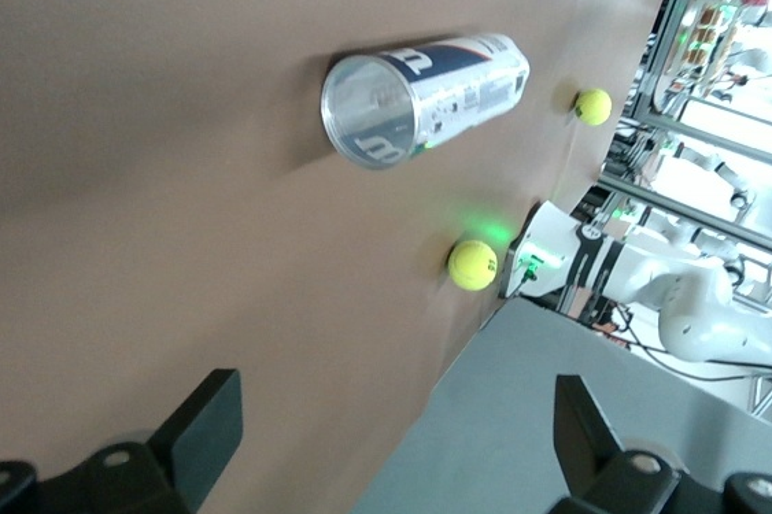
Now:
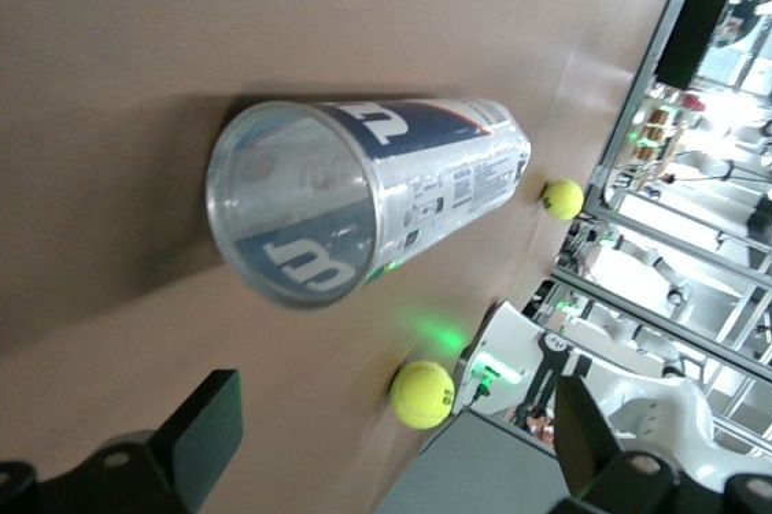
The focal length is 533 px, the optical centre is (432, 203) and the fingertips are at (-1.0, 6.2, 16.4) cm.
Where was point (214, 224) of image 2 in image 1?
[327, 127]
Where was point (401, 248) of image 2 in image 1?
[432, 134]
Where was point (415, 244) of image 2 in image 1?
[441, 131]
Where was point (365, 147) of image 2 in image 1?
[406, 76]
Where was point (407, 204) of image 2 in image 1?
[433, 107]
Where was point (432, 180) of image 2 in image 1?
[449, 93]
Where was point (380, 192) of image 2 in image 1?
[417, 102]
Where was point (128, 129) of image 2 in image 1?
[284, 79]
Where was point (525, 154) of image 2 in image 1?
[524, 70]
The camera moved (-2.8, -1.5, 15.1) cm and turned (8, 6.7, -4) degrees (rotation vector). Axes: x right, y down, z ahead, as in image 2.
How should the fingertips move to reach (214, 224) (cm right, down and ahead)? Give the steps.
Match in image 1: (327, 127)
Lens distortion: small
Corrected for the turn = (327, 127) rotated by (-8, -6.7, 4) degrees = (265, 191)
Parallax in x = 265 − 214 = 51 px
Pixels from centre = 265 − 432 = -167 px
Depth = (focal length × move right − pixels from centre × move ahead) / parallax = (533 × (-2.8) − (-167) × 15.1) / 51 = (-1492.4 − (-2521.7)) / 51 = 1029.3 / 51 = 20.2 cm
Right of the camera = (x − centre x) × depth / focal length = (214 − 432) × 20.2 / 533 = -8.3 cm
Down from the camera = (y − centre y) × depth / focal length = (224 − 203) × 20.2 / 533 = 0.8 cm
From the fingertips = (right, down, depth) − fingertips = (-8.3, 0.8, 20.2) − (-1.0, 6.2, 16.4) = (-7.3, -5.4, 3.8) cm
Between the fingers? no
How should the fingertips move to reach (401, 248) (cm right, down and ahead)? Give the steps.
Match in image 1: (432, 134)
Lens distortion: small
Corrected for the turn = (432, 134) rotated by (-8, -6.7, 4) degrees = (372, 207)
Parallax in y = 207 − 248 = -41 px
Pixels from centre = 207 − 203 = 4 px
Depth = (focal length × move down − pixels from centre × move ahead) / parallax = (533 × (-1.5) − 4 × 15.1) / (-41) = (-799.5 − 60.4) / (-41) = -859.9 / (-41) = 21.0 cm
Right of the camera = (x − centre x) × depth / focal length = (401 − 432) × 21.0 / 533 = -1.2 cm
Down from the camera = (y − centre y) × depth / focal length = (248 − 203) × 21.0 / 533 = 1.8 cm
From the fingertips = (right, down, depth) − fingertips = (-1.2, 1.8, 21.0) − (-1.0, 6.2, 16.4) = (-0.2, -4.4, 4.6) cm
Between the fingers? no
